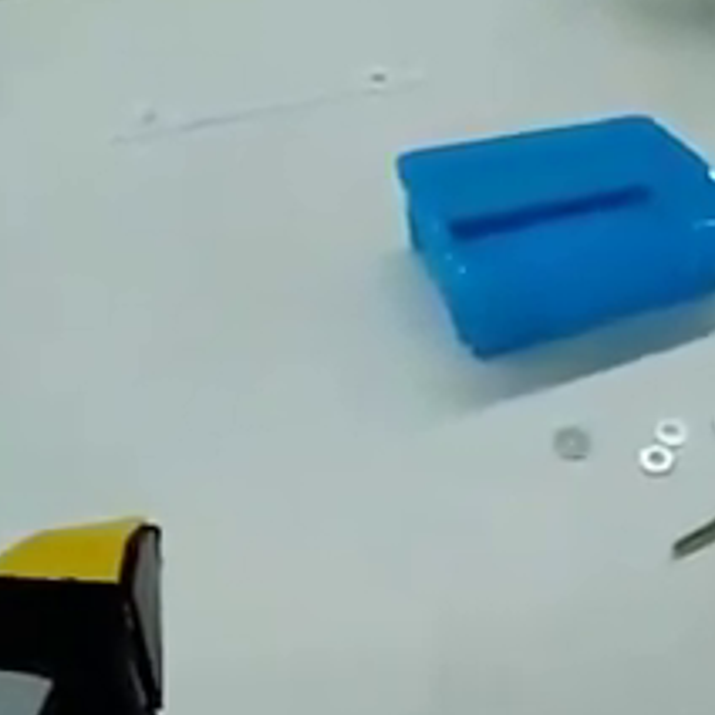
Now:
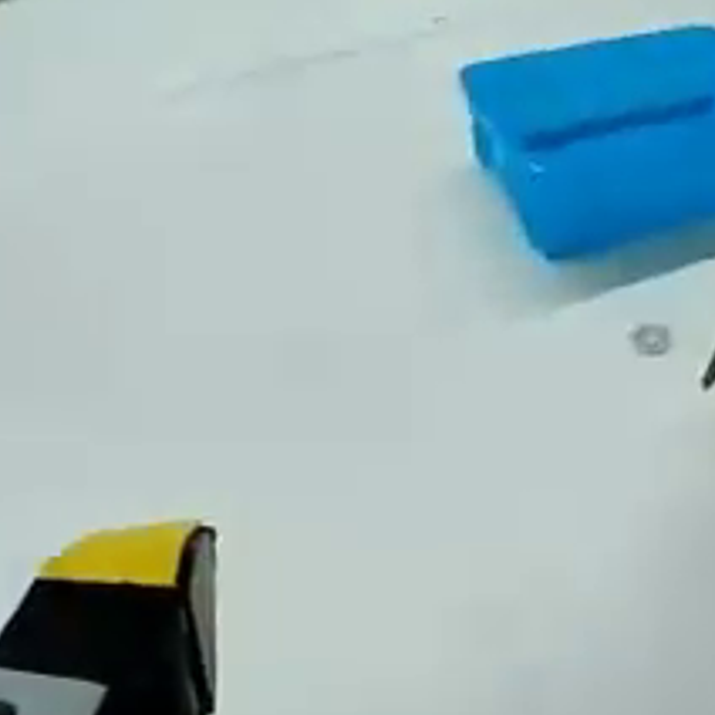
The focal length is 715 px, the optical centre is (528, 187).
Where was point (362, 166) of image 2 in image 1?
[298, 242]
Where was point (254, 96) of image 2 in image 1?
[193, 152]
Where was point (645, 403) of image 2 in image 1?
[570, 507]
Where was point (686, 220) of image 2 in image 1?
[612, 319]
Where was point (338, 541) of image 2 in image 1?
[280, 630]
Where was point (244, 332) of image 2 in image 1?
[183, 415]
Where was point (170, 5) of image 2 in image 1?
[112, 36]
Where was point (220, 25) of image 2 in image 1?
[161, 65]
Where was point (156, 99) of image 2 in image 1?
[95, 146]
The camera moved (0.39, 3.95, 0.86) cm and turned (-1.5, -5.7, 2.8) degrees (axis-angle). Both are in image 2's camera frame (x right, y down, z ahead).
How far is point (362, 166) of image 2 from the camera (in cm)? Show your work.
Match in image 1: (298, 242)
Lens distortion: too large to triangulate
Depth by eye: about 41.4 cm
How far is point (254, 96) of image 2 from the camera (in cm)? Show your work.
Match in image 1: (193, 152)
Lens distortion: too large to triangulate
Depth by eye: about 50.1 cm
